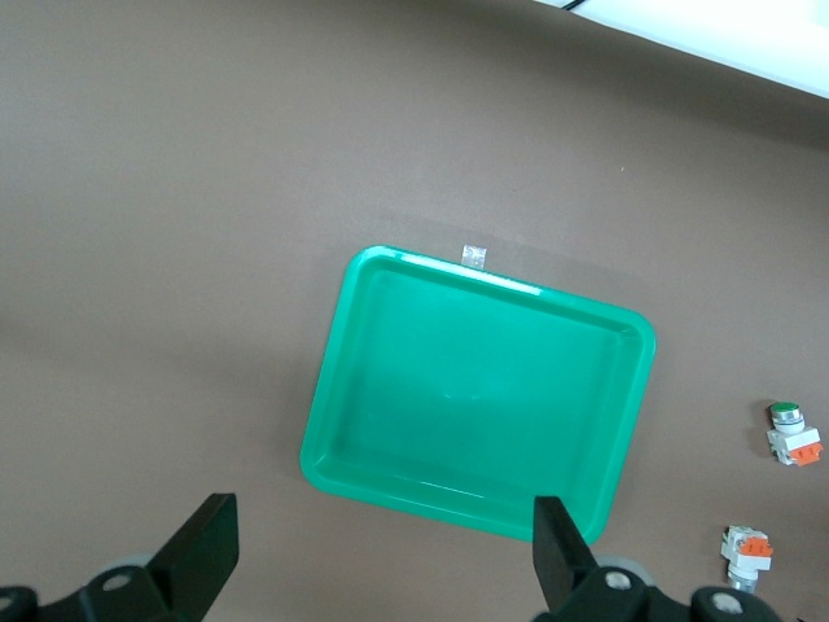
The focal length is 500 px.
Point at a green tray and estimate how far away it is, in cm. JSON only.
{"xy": [479, 390], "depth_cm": 55.1}
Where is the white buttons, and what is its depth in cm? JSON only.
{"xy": [750, 551], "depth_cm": 54.1}
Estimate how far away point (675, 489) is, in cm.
56.3
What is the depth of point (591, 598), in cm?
9.9
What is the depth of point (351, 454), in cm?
55.0
